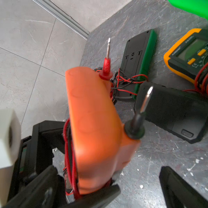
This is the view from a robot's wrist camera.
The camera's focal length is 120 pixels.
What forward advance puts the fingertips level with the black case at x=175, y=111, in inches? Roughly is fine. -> Around 4 inches forward.
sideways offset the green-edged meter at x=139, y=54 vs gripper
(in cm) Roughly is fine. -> 7 centimetres to the right to line up with the green-edged meter at x=139, y=54.
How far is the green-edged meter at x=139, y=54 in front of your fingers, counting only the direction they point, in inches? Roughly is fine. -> It's 9 inches.
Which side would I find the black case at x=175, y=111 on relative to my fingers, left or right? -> My answer: right.
